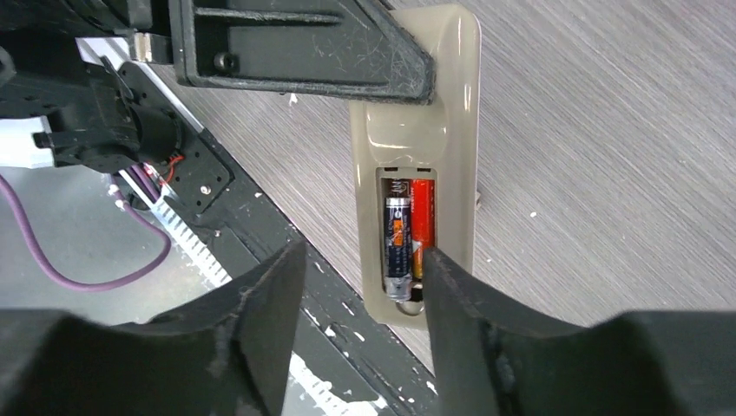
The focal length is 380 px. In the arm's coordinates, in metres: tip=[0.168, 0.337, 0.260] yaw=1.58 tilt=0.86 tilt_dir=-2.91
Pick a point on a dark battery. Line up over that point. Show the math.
Dark battery: at (397, 229)
Going straight down, the gripper lands at: (367, 248)
Error right in the picture ≈ 0.013 m
Error up in the picture ≈ 0.009 m
Picture right, in the arm's axes = (cos(yaw), sin(yaw)) = (cos(1.58), sin(1.58)) = (-0.009, 1.000)
Picture up, in the arm's axes = (-sin(yaw), cos(yaw)) = (-1.000, -0.009)
Move = error right × picture right + error up × picture up = 0.013 × (-0.009, 1.000) + 0.009 × (-1.000, -0.009) = (-0.009, 0.013) m
Target = tip + move = (0.168, 0.337) + (-0.009, 0.013) = (0.159, 0.350) m
Length of the move = √((-0.009)² + 0.013²) = 0.016 m
Lined up before the move (within 0.02 m)? 0.016 < 0.02, so yes
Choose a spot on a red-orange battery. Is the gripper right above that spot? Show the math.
Red-orange battery: at (423, 185)
Going straight down, the gripper lands at: (367, 248)
Error right in the picture ≈ 0.024 m
Error up in the picture ≈ 0.027 m
Picture right, in the arm's axes = (cos(yaw), sin(yaw)) = (cos(1.58), sin(1.58)) = (-0.009, 1.000)
Picture up, in the arm's axes = (-sin(yaw), cos(yaw)) = (-1.000, -0.009)
Move = error right × picture right + error up × picture up = 0.024 × (-0.009, 1.000) + 0.027 × (-1.000, -0.009) = (-0.027, 0.024) m
Target = tip + move = (0.168, 0.337) + (-0.027, 0.024) = (0.141, 0.361) m
Length of the move = √((-0.027)² + 0.024²) = 0.036 m
Lined up (within 0.02 m)? 0.036 ≥ 0.02, so no
